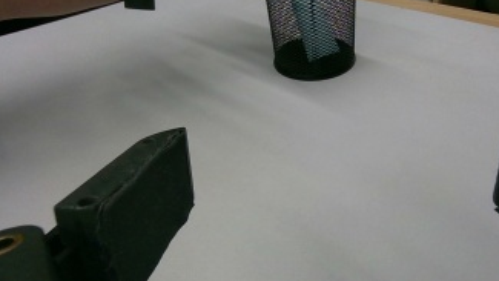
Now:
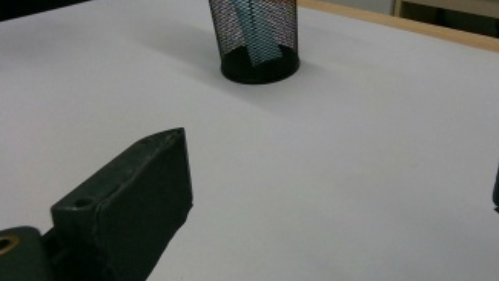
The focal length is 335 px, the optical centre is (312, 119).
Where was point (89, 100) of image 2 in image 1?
[147, 97]
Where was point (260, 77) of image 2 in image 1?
[316, 73]
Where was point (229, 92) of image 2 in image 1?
[283, 88]
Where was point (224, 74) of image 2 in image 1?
[278, 69]
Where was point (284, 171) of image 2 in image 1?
[352, 173]
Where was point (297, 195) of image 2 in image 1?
[368, 200]
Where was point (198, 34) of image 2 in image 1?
[246, 28]
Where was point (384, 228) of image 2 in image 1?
[468, 239]
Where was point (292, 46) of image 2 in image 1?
[349, 40]
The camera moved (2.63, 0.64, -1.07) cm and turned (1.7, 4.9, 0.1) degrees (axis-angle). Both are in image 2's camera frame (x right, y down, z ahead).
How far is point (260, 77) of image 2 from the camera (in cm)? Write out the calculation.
Same point in image 1: (316, 73)
Lens distortion: small
Without the rotation = (316, 73) rotated by (-1.7, -4.9, -0.1) degrees = (287, 83)
Parallax in x = 287 - 260 = 27 px
Pixels from centre = 287 - 312 = -25 px
Depth = (focal length * move right - pixels from centre * move ahead) / parallax = (335 * 2.63 - (-25) * (-1.07)) / 27 = (881.05 - 26.75) / 27 = 854.3 / 27 = 31.6 cm
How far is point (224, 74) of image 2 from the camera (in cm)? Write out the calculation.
Same point in image 1: (278, 69)
Lens distortion: small
Without the rotation = (278, 69) rotated by (-1.7, -4.9, -0.1) degrees = (249, 79)
Parallax in x = 249 - 224 = 25 px
Pixels from centre = 249 - 312 = -63 px
Depth = (focal length * move right - pixels from centre * move ahead) / parallax = (335 * 2.63 - (-63) * (-1.07)) / 25 = (881.05 - 67.41) / 25 = 813.64 / 25 = 32.5 cm
